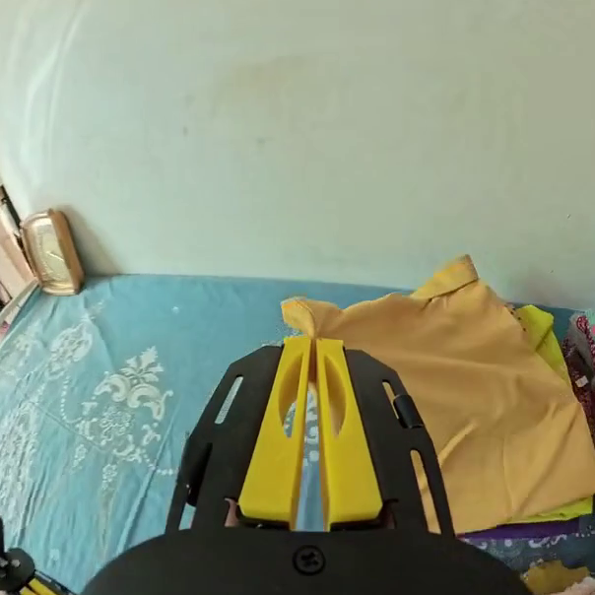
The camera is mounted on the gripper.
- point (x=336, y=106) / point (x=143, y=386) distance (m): 0.665
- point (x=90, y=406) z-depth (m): 0.494
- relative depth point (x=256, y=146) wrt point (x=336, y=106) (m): 0.084
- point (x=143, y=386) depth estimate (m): 0.518
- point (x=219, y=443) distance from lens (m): 0.067
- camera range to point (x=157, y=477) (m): 0.370
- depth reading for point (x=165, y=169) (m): 0.611
